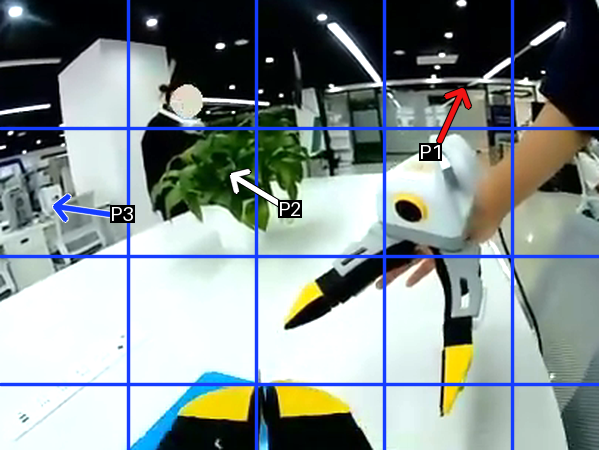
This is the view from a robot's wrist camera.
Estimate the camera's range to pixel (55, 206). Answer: roughly 80.6 inches
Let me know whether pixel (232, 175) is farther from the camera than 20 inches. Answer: yes
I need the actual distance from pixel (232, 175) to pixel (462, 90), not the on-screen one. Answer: roughly 237.4 inches
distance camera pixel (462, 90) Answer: roughly 199.0 inches
